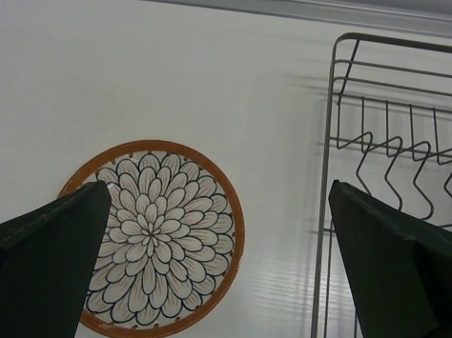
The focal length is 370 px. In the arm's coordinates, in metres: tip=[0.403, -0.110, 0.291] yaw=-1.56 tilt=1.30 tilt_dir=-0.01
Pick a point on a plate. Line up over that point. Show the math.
Plate: at (172, 244)
Where the gripper would land: (211, 267)
Offset right in the picture ≈ -0.044 m
Offset up in the picture ≈ 0.025 m
Picture right, in the arm's axes = (cos(yaw), sin(yaw)) = (cos(-1.56), sin(-1.56)) = (0.011, -1.000)
Picture up, in the arm's axes = (-sin(yaw), cos(yaw)) = (1.000, 0.011)
Move = offset right × picture right + offset up × picture up = -0.044 × (0.011, -1.000) + 0.025 × (1.000, 0.011) = (0.025, 0.044) m
Goal = tip + move = (0.403, -0.110) + (0.025, 0.044) = (0.428, -0.066) m
Length of the move = √(0.025² + 0.044²) = 0.051 m
Lined up already (within 0.02 m)? 0.051 ≥ 0.02, so no
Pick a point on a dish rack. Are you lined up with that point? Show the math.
Dish rack: at (428, 131)
Where the gripper would land: (211, 267)
Offset right in the picture ≈ 0.275 m
Offset up in the picture ≈ 0.163 m
Picture right, in the arm's axes = (cos(yaw), sin(yaw)) = (cos(-1.56), sin(-1.56)) = (0.011, -1.000)
Picture up, in the arm's axes = (-sin(yaw), cos(yaw)) = (1.000, 0.011)
Move = offset right × picture right + offset up × picture up = 0.275 × (0.011, -1.000) + 0.163 × (1.000, 0.011) = (0.166, -0.273) m
Goal = tip + move = (0.403, -0.110) + (0.166, -0.273) = (0.569, -0.383) m
Length of the move = √(0.166² + (-0.273)²) = 0.320 m
Lined up (within 0.02 m)? 0.320 ≥ 0.02, so no
